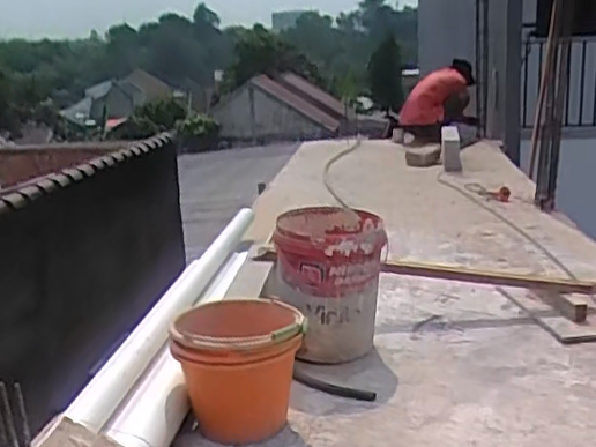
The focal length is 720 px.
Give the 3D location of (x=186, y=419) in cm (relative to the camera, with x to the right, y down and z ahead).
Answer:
(-26.6, 46.8, 169.6)

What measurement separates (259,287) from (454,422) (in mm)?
738

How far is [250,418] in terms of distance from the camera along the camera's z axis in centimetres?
169.8

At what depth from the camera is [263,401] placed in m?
1.666

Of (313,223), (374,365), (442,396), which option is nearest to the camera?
(442,396)

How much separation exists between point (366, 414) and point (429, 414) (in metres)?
0.151

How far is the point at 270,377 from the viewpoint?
5.259ft

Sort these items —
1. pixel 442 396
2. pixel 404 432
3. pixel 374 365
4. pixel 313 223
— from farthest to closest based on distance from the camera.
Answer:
pixel 313 223
pixel 374 365
pixel 442 396
pixel 404 432

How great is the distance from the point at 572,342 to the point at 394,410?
2.198 feet

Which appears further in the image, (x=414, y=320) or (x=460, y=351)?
(x=414, y=320)

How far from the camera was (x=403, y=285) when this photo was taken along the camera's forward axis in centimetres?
257.9

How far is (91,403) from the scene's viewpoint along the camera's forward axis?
1845 millimetres

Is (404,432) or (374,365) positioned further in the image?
(374,365)

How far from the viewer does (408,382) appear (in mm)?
1923

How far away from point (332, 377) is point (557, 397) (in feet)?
1.901

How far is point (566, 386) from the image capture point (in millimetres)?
1824

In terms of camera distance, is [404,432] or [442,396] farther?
[442,396]

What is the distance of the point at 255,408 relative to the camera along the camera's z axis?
167.5 centimetres

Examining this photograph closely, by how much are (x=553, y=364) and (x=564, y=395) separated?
0.198m

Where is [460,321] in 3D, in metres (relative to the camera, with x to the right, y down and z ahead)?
(0.527, 0.319, 2.317)

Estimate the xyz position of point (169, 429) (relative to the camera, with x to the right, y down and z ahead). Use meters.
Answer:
(-0.286, 0.456, 1.579)

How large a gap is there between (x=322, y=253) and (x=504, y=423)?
0.621 metres

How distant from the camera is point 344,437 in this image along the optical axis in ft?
5.454
